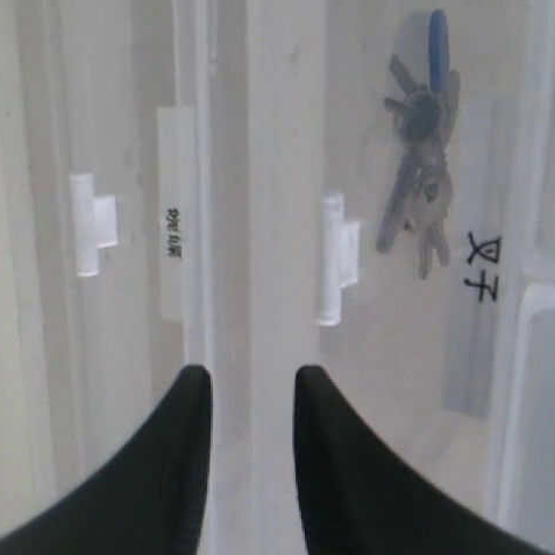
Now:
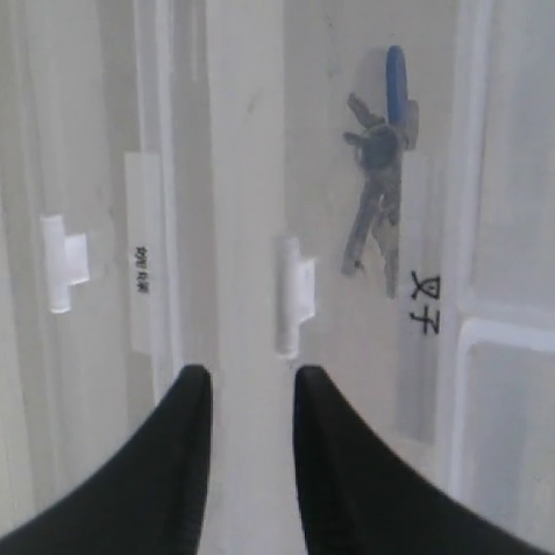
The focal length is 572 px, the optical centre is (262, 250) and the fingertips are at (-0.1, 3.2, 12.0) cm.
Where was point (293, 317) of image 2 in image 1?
[334, 282]
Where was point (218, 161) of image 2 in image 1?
[255, 120]
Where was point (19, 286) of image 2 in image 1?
[45, 248]
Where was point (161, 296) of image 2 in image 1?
[193, 261]
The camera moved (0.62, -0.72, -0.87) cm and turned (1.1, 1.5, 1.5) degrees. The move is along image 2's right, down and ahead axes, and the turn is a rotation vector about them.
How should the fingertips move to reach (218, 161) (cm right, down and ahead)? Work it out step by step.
Same point in image 1: (255, 120)
Lens distortion: small
Corrected for the turn = (255, 120) rotated by (-1.1, -1.5, -1.5) degrees = (237, 132)
Shift in y = 132 − 161 = -29 px
Pixels from centre = 132 − 250 = -118 px
Depth = (focal length × move down − pixels from centre × move ahead) ÷ shift = (572 × (-0.72) − (-118) × (-0.87)) ÷ (-29) = (-411.84 − 102.66) ÷ (-29) = -514.5 ÷ (-29) = 17.7 cm
Right of the camera = (x − centre x) × depth ÷ focal length = (218 − 262) × 17.7 ÷ 572 = -1.4 cm
Down from the camera = (y − centre y) × depth ÷ focal length = (161 − 250) × 17.7 ÷ 572 = -2.8 cm
From the fingertips = (right, down, depth) − fingertips = (-1.4, -2.8, 17.7) − (-0.1, 3.2, 12.0) = (-1.3, -6.0, 5.7) cm
If I closed now, would that point be between the fingertips? no
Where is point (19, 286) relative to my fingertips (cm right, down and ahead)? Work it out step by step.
Same point in image 1: (45, 248)
Lens distortion: small
Corrected for the turn = (45, 248) rotated by (-1.1, -1.5, -1.5) degrees = (28, 265)
Shift in y = 265 − 286 = -21 px
Pixels from centre = 265 − 250 = 15 px
Depth = (focal length × move down − pixels from centre × move ahead) ÷ shift = (572 × (-0.72) − 15 × (-0.87)) ÷ (-21) = (-411.84 − (-13.05)) ÷ (-21) = -398.79 ÷ (-21) = 19.0 cm
Right of the camera = (x − centre x) × depth ÷ focal length = (19 − 262) × 19.0 ÷ 572 = -8.1 cm
Down from the camera = (y − centre y) × depth ÷ focal length = (286 − 250) × 19.0 ÷ 572 = 1.2 cm
From the fingertips = (right, down, depth) − fingertips = (-8.1, 1.2, 19.0) − (-0.1, 3.2, 12.0) = (-8.0, -2.0, 7.0) cm
If I closed now, would that point be between the fingertips? no
